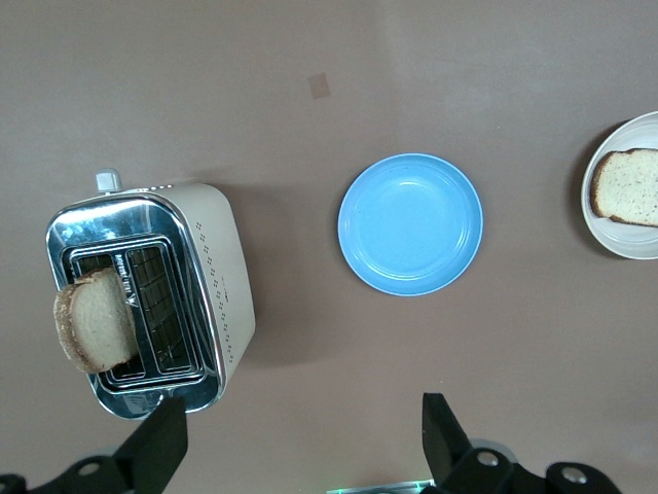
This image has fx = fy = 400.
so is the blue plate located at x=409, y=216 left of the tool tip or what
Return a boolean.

false

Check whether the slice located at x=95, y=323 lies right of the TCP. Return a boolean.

false

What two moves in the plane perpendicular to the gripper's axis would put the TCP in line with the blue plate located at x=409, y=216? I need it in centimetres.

Move the gripper 11.8 cm to the right and 7.6 cm up.

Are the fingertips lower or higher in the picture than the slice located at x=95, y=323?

The fingertips are lower in the picture.

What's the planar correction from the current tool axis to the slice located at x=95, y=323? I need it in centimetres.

In the gripper's own frame, pointing the fingers straight at the slice located at x=95, y=323 calls for a shift of 22.5 cm to the left and 2.9 cm down.

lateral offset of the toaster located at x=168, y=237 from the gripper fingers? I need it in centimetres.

Just about 15.3 cm to the left.

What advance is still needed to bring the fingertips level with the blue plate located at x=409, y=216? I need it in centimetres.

Close to 40.5 cm.

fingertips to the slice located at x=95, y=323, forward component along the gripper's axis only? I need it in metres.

Around 0.226 m forward.

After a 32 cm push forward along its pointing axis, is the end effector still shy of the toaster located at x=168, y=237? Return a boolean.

false

